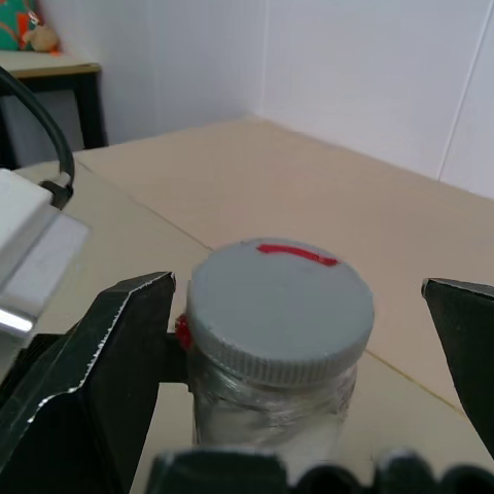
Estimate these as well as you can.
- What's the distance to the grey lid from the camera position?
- 81 millimeters
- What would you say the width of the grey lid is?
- 40 millimeters
